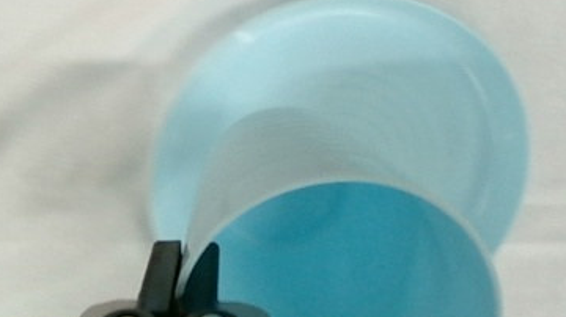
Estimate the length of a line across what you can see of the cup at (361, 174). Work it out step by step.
True size: about 18.6 cm
Opposite edges: (168, 114), (510, 221)
Apparent size = sqrt((510 - 168)^2 + (221 - 114)^2) = 358 px
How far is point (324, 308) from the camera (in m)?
0.224
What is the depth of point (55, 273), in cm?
31.0
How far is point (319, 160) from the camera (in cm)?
21.6
